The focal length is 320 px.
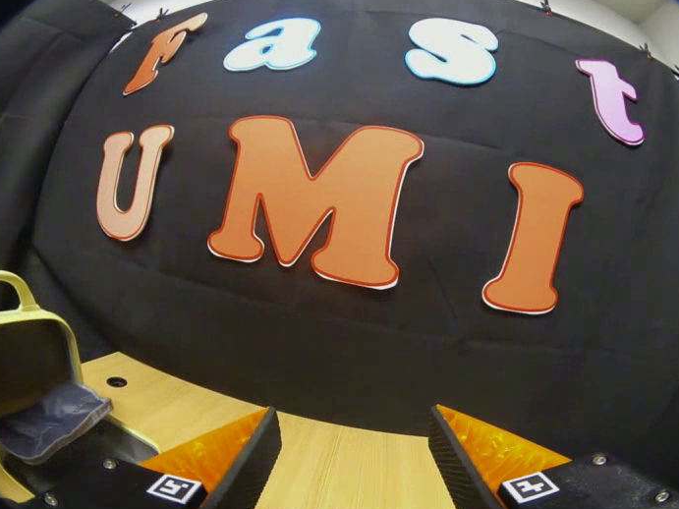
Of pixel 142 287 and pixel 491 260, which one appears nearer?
pixel 491 260

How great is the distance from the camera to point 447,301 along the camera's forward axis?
1.611ft

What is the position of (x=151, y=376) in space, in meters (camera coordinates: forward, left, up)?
(0.614, 0.459, -0.324)

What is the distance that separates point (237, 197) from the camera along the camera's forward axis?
538mm

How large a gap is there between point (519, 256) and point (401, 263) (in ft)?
0.657

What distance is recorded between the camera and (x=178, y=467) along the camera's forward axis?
0.251ft

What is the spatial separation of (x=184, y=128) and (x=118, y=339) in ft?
1.984

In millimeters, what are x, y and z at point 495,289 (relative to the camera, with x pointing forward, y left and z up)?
(474, -256, -63)

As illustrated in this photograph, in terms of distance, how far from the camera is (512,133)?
448mm

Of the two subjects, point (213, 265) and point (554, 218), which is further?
point (213, 265)

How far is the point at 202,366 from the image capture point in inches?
23.93

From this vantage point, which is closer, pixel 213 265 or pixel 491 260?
pixel 491 260

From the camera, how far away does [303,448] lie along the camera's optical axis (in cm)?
49.3

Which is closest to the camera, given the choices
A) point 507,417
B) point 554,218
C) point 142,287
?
point 554,218

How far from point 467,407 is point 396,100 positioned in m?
0.662

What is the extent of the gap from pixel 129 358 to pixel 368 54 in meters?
0.975

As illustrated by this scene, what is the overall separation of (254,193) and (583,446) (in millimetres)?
997

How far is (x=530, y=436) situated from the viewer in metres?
0.497

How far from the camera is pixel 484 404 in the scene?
51.0 cm

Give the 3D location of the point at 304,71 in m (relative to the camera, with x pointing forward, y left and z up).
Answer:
(0.523, 0.074, 0.409)

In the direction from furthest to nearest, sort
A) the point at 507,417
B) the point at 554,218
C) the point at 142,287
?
1. the point at 142,287
2. the point at 507,417
3. the point at 554,218

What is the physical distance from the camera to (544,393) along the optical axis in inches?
18.81

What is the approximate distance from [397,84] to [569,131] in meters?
0.331
